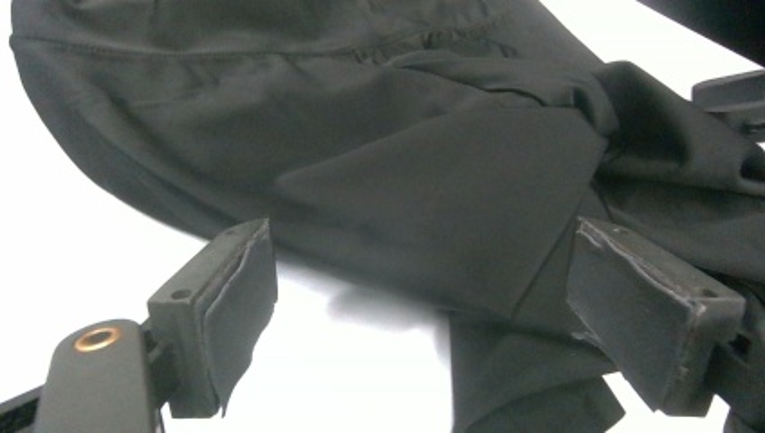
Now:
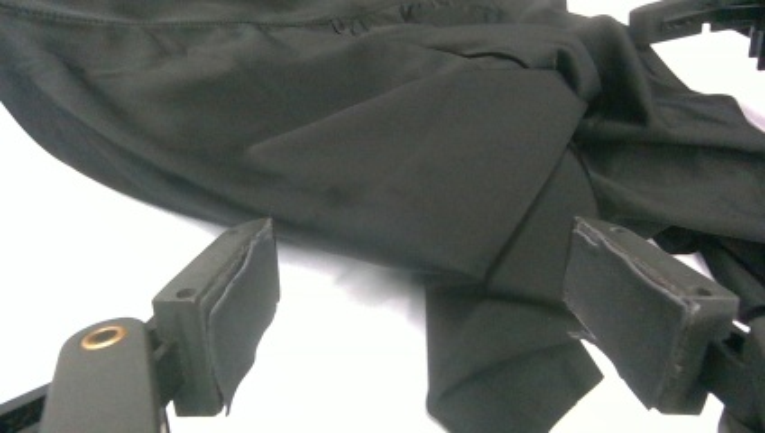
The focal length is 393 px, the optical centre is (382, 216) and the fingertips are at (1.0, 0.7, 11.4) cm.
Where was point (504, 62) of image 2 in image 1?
[523, 99]
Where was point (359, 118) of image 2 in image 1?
[387, 153]
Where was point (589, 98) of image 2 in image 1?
[608, 136]
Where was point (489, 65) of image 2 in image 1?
[510, 101]
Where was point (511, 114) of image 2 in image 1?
[532, 152]
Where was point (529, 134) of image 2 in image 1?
[550, 172]
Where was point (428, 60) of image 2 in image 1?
[450, 93]
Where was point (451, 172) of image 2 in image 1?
[476, 209]
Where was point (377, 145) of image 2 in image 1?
[405, 180]
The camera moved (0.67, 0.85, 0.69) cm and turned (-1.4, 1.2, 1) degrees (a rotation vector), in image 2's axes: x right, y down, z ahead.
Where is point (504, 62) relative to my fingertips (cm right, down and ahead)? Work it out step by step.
In image 1: (523, 99)
Lens distortion: small
Corrected for the turn = (523, 99) rotated by (1.4, -1.2, -1) degrees = (513, 87)
Disparity in y = 87 - 62 = 25 px
Pixels from centre = 87 - 216 = -129 px
Depth = (focal length * move down - pixels from centre * move ahead) / disparity = (393 * 0.85 - (-129) * 0.69) / 25 = (334.05 - (-89.01)) / 25 = 423.06 / 25 = 16.9 cm
Right of the camera = (x - centre x) * depth / focal length = (504 - 382) * 16.9 / 393 = 5.2 cm
Down from the camera = (y - centre y) * depth / focal length = (62 - 216) * 16.9 / 393 = -6.6 cm
Offset = (right, down, depth) - fingertips = (5.2, -6.6, 16.9) - (1.0, 0.7, 11.4) = (4.2, -7.3, 5.5) cm
Between the fingers? no
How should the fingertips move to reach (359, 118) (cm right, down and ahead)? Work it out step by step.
In image 1: (387, 153)
Lens distortion: small
Corrected for the turn = (387, 153) rotated by (1.4, -1.2, -1) degrees = (378, 143)
Disparity in y = 143 - 118 = 25 px
Pixels from centre = 143 - 216 = -73 px
Depth = (focal length * move down - pixels from centre * move ahead) / disparity = (393 * 0.85 - (-73) * 0.69) / 25 = (334.05 - (-50.37)) / 25 = 384.42 / 25 = 15.4 cm
Right of the camera = (x - centre x) * depth / focal length = (359 - 382) * 15.4 / 393 = -0.9 cm
Down from the camera = (y - centre y) * depth / focal length = (118 - 216) * 15.4 / 393 = -3.8 cm
Offset = (right, down, depth) - fingertips = (-0.9, -3.8, 15.4) - (1.0, 0.7, 11.4) = (-1.9, -4.5, 4.0) cm
Between the fingers? no
